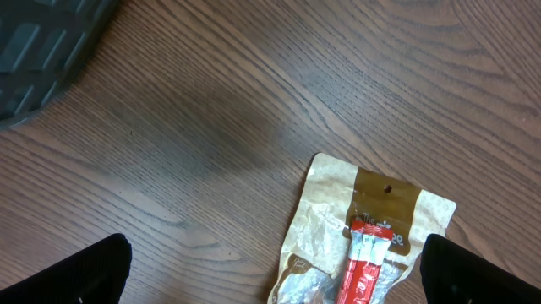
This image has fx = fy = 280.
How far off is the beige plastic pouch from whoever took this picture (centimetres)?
25.4
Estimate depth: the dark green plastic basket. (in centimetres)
15.2
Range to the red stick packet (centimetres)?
23.1
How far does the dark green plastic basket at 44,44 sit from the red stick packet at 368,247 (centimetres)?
26.4
